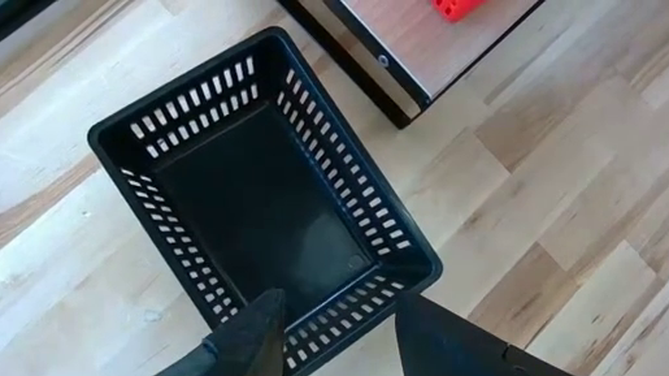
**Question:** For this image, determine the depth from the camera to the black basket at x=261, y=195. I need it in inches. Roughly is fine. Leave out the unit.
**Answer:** 10

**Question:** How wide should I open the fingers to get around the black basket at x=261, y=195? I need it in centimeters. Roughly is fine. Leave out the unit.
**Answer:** 11

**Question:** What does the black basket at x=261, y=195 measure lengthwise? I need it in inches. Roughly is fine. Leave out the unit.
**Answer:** 6

